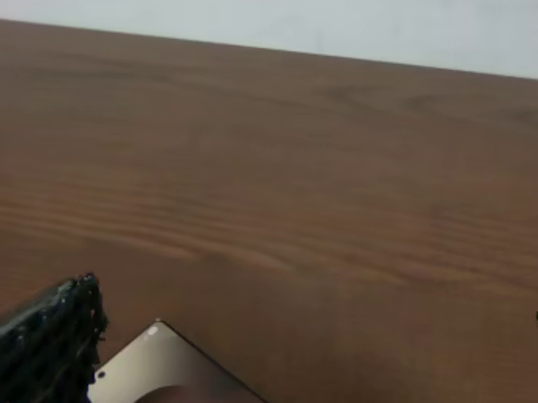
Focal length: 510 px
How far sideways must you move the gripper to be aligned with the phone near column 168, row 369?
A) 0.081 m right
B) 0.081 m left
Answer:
B
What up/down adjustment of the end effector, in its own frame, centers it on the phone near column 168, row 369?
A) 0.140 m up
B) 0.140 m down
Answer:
B
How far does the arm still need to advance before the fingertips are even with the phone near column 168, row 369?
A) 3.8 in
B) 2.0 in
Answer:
A
